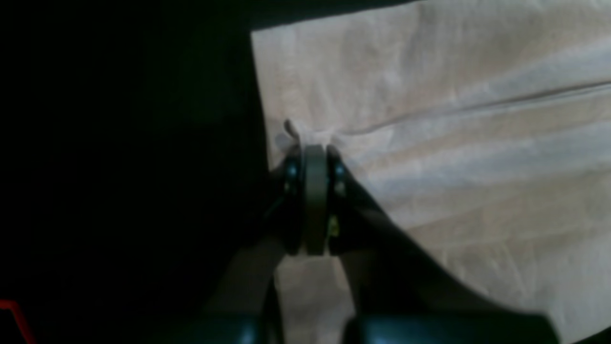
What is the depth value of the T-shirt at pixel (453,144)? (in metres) The camera is 0.14 metres from the T-shirt at pixel (453,144).
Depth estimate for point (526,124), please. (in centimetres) 13 centimetres.
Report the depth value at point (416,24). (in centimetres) Maybe 12 centimetres.
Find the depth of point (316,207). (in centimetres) About 9 centimetres from the camera.
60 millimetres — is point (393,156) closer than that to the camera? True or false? False
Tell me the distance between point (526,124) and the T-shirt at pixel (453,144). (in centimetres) approx 4 centimetres
